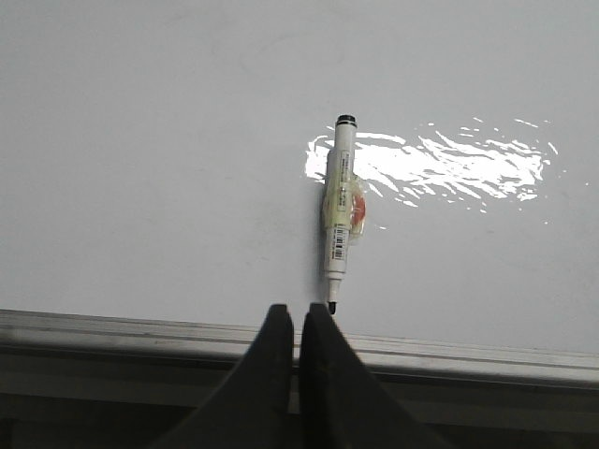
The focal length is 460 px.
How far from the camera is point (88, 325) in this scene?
285 mm

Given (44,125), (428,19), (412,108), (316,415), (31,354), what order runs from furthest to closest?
(428,19) > (412,108) > (44,125) > (31,354) > (316,415)

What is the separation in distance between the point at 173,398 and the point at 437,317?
0.18m

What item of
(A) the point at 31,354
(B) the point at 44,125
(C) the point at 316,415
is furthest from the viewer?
(B) the point at 44,125

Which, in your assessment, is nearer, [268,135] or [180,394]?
[180,394]

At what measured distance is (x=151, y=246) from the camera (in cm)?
30.8

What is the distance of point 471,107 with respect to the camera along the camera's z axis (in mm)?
371

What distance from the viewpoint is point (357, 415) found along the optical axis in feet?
0.23

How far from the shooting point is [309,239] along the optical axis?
0.32 meters

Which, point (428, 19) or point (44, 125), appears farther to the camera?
point (428, 19)

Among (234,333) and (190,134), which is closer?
(234,333)

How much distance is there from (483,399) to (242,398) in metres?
0.29

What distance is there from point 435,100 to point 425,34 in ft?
0.21

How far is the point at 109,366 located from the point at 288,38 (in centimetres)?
27.6

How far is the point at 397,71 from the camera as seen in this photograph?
37.7 centimetres

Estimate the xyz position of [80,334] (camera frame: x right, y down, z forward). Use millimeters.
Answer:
(-133, 78, 282)

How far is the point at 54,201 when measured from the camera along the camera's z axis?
313 millimetres

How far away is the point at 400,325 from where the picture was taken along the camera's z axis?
30.5 cm

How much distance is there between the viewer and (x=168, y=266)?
304 millimetres

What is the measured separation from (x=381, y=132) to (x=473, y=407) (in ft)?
0.67

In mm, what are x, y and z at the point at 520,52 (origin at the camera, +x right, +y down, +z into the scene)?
(187, -130, 395)

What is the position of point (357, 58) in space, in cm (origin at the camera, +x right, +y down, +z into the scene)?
(4.6, -12.0, 37.8)

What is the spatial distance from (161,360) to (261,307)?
0.226ft
